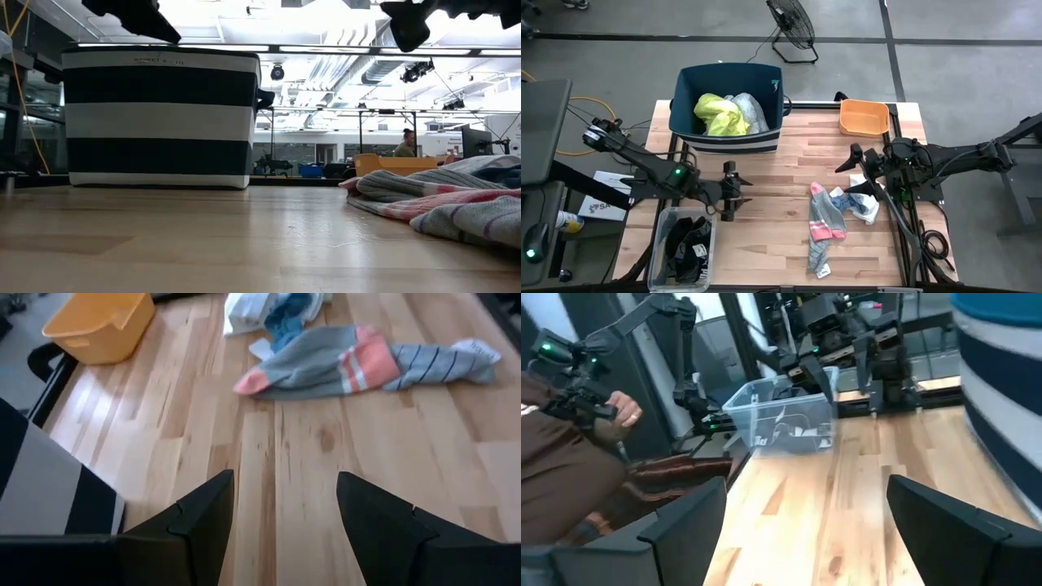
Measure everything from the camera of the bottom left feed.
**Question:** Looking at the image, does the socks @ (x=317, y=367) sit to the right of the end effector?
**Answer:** Yep.

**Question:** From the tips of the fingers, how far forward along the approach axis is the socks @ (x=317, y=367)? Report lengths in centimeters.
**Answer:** Close to 29.3 cm.

